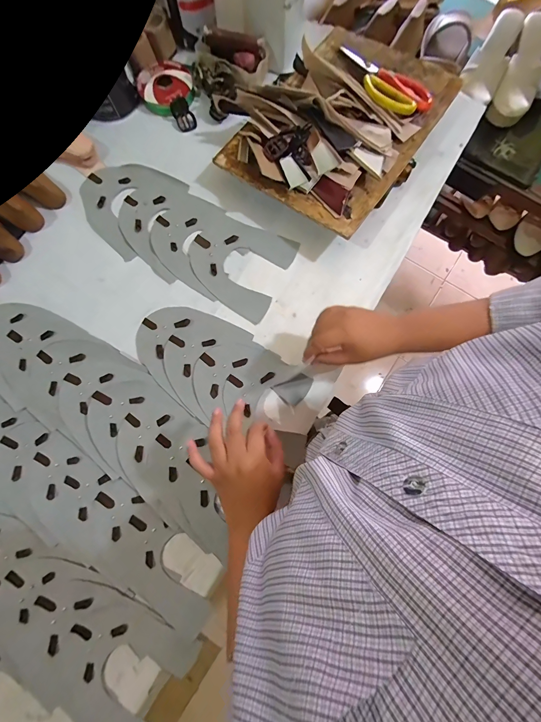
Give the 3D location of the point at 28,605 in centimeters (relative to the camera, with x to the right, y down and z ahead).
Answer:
(-33.4, 33.7, 41.6)

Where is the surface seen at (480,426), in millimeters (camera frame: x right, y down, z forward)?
(122, 38, 175)

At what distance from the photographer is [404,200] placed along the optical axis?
0.521m

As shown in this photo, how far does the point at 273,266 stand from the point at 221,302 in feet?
0.347

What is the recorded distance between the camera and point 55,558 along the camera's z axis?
428 mm

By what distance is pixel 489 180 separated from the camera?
71.0 cm

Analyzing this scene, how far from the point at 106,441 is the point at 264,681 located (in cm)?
38.0

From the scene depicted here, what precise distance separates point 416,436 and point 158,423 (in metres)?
0.372

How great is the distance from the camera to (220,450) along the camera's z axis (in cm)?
33.1

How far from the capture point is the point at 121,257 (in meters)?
0.507

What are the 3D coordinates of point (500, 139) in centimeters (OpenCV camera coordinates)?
(51.9, -50.0, 68.1)

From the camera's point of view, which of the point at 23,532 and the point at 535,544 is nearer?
the point at 535,544

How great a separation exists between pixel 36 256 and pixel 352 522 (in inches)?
24.45

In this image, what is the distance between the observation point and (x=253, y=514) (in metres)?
0.315

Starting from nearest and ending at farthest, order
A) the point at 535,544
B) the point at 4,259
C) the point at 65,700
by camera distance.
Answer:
the point at 535,544, the point at 65,700, the point at 4,259

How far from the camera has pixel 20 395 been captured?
464 millimetres

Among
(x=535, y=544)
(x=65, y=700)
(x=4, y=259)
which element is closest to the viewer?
(x=535, y=544)

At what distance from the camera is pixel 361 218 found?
45.0 cm

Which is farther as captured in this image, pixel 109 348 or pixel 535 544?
pixel 109 348

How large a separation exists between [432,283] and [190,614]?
1.375 metres

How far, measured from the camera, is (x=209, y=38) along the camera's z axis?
520 millimetres

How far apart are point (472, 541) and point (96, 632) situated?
0.516 m

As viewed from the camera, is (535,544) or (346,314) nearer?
(535,544)
